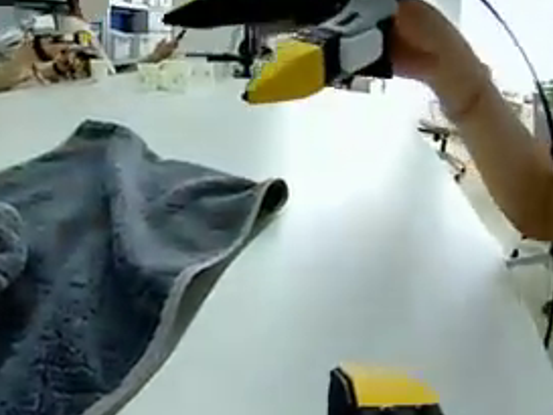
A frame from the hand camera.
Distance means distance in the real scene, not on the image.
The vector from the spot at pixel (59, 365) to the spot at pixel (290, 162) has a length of 47.4 cm.
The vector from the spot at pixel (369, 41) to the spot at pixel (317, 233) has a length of 19.7 cm.
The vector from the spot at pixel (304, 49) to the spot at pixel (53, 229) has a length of 24.7 cm.
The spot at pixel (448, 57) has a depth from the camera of 30.4 cm.
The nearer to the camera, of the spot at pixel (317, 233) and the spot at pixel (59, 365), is the spot at pixel (59, 365).
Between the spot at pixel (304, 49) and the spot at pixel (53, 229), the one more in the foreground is the spot at pixel (304, 49).
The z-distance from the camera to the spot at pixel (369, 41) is 25.8 cm.
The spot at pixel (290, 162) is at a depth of 61.9 cm.
